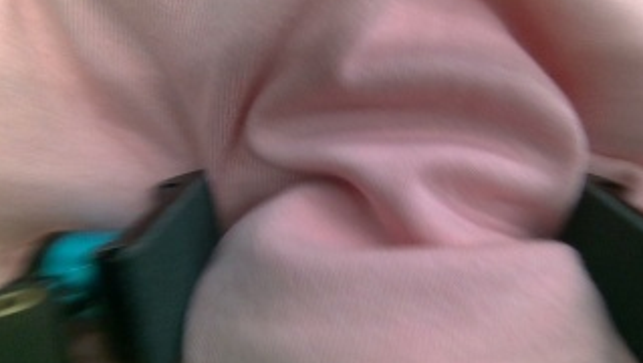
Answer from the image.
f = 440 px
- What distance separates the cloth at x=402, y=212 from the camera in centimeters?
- Approximately 7.9 cm.
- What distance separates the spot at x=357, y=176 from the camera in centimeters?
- Approximately 8.1 cm.
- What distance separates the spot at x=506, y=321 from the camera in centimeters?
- Approximately 7.1 cm.
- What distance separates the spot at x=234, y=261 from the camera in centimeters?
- Approximately 8.3 cm.
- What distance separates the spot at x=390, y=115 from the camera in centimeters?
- Approximately 8.4 cm.
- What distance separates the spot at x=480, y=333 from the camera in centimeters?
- Approximately 7.0 cm.
